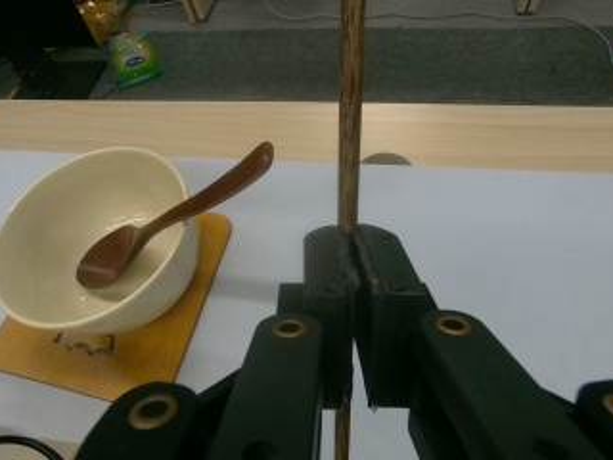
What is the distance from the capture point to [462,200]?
0.29m

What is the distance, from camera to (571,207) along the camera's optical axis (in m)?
0.28

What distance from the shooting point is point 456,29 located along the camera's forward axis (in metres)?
1.42

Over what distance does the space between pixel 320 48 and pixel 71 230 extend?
4.407 feet

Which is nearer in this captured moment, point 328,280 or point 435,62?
point 328,280

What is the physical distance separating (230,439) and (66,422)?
10.42 inches

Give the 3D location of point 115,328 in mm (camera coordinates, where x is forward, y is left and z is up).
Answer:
(231, 106, -55)

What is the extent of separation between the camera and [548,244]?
0.881ft

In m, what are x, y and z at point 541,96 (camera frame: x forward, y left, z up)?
(1.214, -0.691, 0.392)

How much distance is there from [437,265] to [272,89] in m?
1.22

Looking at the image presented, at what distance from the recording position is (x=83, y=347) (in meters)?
0.27

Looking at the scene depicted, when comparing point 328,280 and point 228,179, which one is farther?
point 228,179

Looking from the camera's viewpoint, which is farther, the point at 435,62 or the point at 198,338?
the point at 435,62

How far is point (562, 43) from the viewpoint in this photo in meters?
1.31

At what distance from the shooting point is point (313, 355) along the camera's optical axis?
0.07m

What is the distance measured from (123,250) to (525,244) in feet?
0.86

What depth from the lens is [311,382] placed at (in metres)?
0.06
